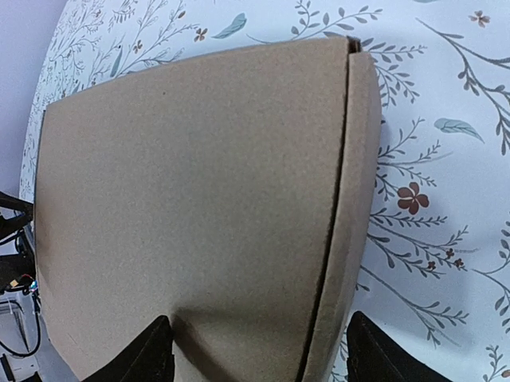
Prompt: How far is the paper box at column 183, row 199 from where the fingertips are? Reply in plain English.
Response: The paper box at column 183, row 199 is located 56mm from the end effector's fingertips.

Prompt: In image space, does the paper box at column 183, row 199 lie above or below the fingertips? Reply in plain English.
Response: In the picture, the paper box at column 183, row 199 is above the fingertips.

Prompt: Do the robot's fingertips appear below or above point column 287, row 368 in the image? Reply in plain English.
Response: In the image, the robot's fingertips are above point column 287, row 368.

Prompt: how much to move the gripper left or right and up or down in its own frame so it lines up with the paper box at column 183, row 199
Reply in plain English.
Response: In the gripper's own frame, pointing the fingers straight at the paper box at column 183, row 199 calls for a shift of 26mm to the left and 46mm up.

